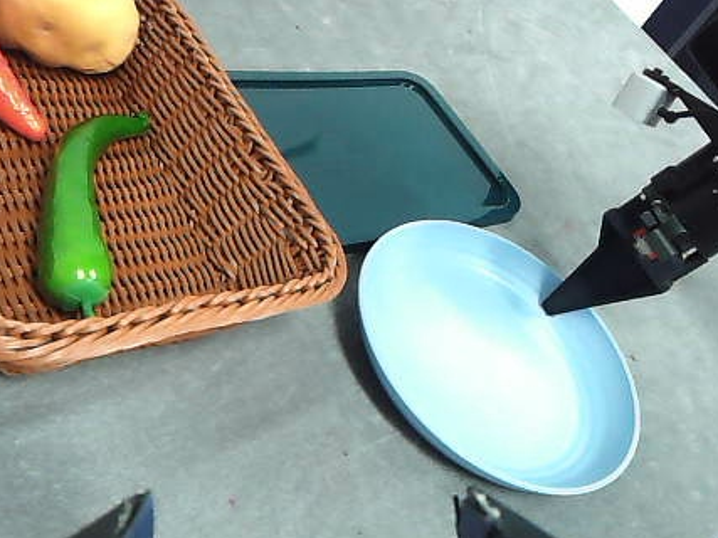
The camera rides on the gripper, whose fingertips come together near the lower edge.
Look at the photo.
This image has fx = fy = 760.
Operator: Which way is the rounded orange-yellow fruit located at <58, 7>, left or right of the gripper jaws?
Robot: left
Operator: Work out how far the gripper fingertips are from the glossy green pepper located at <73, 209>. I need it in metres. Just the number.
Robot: 0.265
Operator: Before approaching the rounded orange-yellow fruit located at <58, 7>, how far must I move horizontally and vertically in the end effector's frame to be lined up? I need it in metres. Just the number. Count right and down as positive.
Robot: (-0.133, -0.105)
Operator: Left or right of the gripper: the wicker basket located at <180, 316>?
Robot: left
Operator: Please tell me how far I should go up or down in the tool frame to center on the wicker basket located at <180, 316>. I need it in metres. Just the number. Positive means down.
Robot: 0.022
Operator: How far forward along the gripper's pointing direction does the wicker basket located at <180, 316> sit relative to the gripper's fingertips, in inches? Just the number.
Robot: 7.4
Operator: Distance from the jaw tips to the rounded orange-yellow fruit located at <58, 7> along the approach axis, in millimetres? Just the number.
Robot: 332
